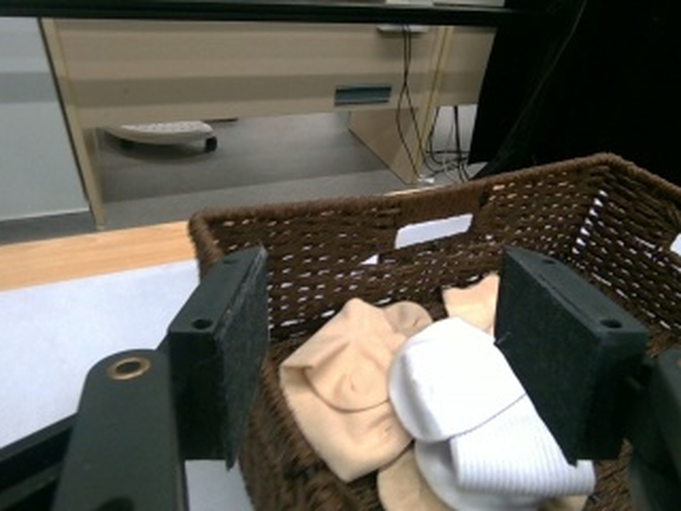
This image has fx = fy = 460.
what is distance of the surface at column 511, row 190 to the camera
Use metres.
0.39 m

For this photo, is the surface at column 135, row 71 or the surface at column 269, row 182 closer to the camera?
The surface at column 135, row 71

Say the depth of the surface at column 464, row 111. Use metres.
1.81 m

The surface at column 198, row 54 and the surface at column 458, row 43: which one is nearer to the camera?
The surface at column 198, row 54

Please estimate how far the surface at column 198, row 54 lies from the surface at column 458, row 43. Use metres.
0.89 m

